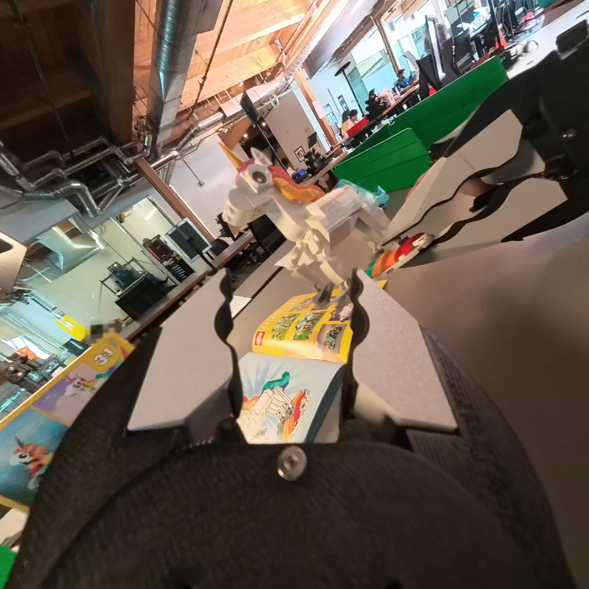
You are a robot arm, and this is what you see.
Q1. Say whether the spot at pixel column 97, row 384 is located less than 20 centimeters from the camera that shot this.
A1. No.

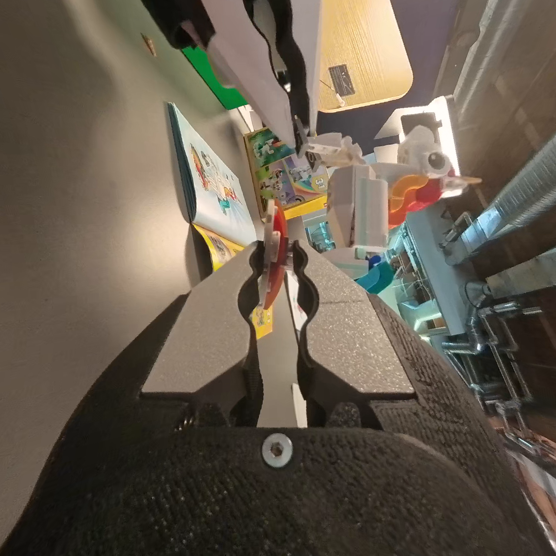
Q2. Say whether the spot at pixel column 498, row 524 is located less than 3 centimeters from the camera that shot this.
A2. No.

